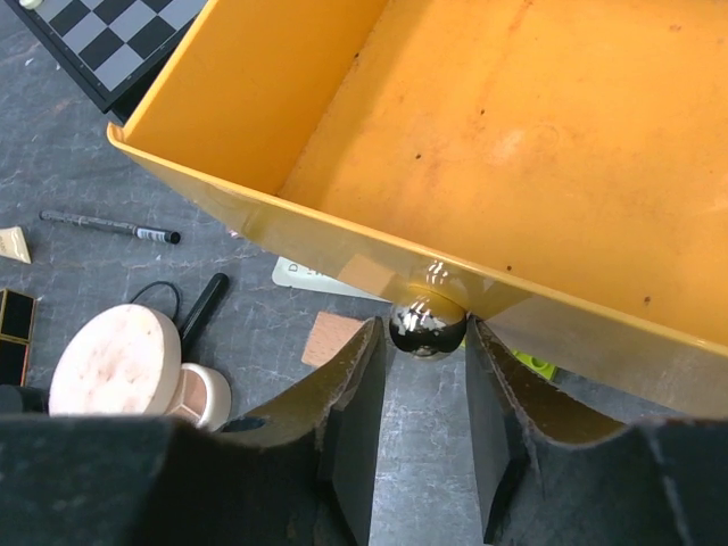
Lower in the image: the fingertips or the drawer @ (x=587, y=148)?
The fingertips are lower in the image.
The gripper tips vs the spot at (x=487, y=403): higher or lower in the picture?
In the picture, the gripper tips appear higher than the spot at (x=487, y=403).
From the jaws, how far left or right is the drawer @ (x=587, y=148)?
It's 6.3 centimeters right.
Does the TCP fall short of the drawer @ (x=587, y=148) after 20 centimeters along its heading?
no
